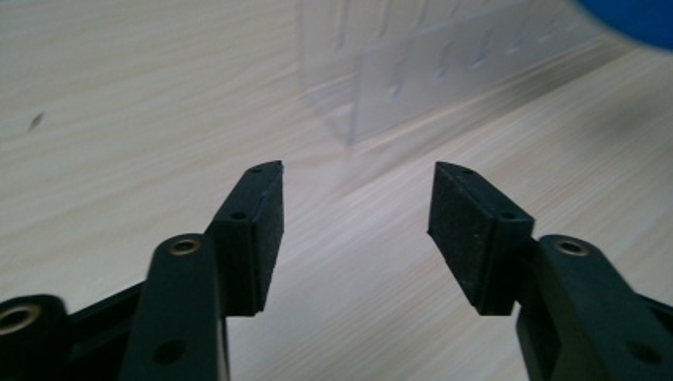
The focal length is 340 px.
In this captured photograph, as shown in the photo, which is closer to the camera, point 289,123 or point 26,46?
point 289,123

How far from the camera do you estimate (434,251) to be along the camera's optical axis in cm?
18.2

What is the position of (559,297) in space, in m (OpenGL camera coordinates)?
(0.041, -0.020, -0.062)

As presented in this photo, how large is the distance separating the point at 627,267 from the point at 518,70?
175mm

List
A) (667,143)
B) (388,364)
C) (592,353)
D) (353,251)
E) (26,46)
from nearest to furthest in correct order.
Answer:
(592,353) → (388,364) → (353,251) → (667,143) → (26,46)

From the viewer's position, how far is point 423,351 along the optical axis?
14.9 centimetres

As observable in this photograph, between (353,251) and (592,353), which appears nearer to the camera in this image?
(592,353)

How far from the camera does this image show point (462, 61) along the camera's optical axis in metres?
0.229

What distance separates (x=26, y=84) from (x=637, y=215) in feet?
1.382

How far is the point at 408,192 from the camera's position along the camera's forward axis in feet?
0.676

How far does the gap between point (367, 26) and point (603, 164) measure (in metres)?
0.186

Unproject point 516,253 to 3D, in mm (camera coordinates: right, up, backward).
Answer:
(42, -14, -78)

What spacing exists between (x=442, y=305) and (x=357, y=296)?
1.60 inches

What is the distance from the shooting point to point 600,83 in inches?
11.22

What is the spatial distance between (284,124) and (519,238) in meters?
0.188

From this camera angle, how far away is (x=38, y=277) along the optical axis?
0.540ft

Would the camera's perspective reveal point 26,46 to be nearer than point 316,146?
No

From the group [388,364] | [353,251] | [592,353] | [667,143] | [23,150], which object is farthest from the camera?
[667,143]

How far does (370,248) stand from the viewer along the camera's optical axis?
7.16 inches

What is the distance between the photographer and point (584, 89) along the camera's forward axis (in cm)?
27.9

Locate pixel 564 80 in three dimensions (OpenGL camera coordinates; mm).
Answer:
(193, 92, -286)

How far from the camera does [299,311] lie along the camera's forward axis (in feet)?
0.522

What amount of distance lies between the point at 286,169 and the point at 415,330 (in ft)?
0.386
